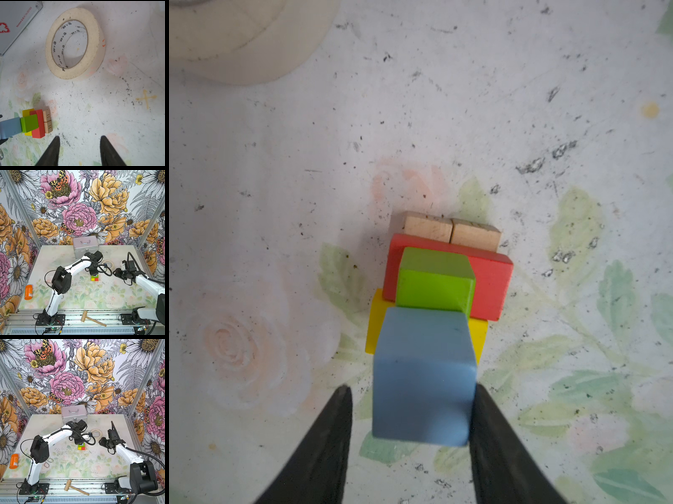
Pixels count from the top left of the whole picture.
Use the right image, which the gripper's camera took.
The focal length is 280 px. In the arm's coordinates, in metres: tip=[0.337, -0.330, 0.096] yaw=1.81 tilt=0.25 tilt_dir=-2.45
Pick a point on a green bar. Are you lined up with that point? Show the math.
Green bar: pixel (435, 283)
Spot straight below the gripper: (408, 407)
Offset right in the image ≈ 0.008 m
Offset up in the image ≈ 0.032 m
Image right, in the arm's axes = (cos(yaw), sin(yaw)) = (cos(1.81), sin(1.81)) = (-0.237, 0.972)
Image up, in the arm's axes = (-sin(yaw), cos(yaw)) = (-0.972, -0.237)
Move = offset right × image right + offset up × image up = 0.008 × (-0.237, 0.972) + 0.032 × (-0.972, -0.237) = (-0.033, 0.000) m
Goal = tip + move = (0.337, -0.330) + (-0.033, 0.000) = (0.304, -0.330) m
Distance to move = √((-0.033)² + 0.000²) = 0.033 m
Lined up (within 0.02 m)? 0.033 ≥ 0.02, so no
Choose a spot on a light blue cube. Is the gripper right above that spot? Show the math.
Light blue cube: pixel (423, 415)
Spot straight below the gripper: (408, 407)
Offset right in the image ≈ 0.005 m
Offset up in the image ≈ 0.005 m (measured in the arm's xy plane; from this camera angle, the point appears below the landing spot)
Image right, in the arm's axes = (cos(yaw), sin(yaw)) = (cos(1.81), sin(1.81)) = (-0.237, 0.972)
Image up, in the arm's axes = (-sin(yaw), cos(yaw)) = (-0.972, -0.237)
Move = offset right × image right + offset up × image up = 0.005 × (-0.237, 0.972) + 0.005 × (-0.972, -0.237) = (-0.006, 0.004) m
Goal = tip + move = (0.337, -0.330) + (-0.006, 0.004) = (0.331, -0.326) m
Distance to move = √((-0.006)² + 0.004²) = 0.007 m
Lined up (within 0.02 m)? 0.007 < 0.02, so yes
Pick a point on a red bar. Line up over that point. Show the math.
Red bar: pixel (492, 283)
Spot straight below the gripper: (408, 407)
Offset right in the image ≈ 0.035 m
Offset up in the image ≈ 0.021 m
Image right, in the arm's axes = (cos(yaw), sin(yaw)) = (cos(1.81), sin(1.81)) = (-0.237, 0.972)
Image up, in the arm's axes = (-sin(yaw), cos(yaw)) = (-0.972, -0.237)
Move = offset right × image right + offset up × image up = 0.035 × (-0.237, 0.972) + 0.021 × (-0.972, -0.237) = (-0.029, 0.029) m
Goal = tip + move = (0.337, -0.330) + (-0.029, 0.029) = (0.308, -0.301) m
Distance to move = √((-0.029)² + 0.029²) = 0.041 m
Lined up before moving (within 0.02 m)? 0.041 ≥ 0.02, so no
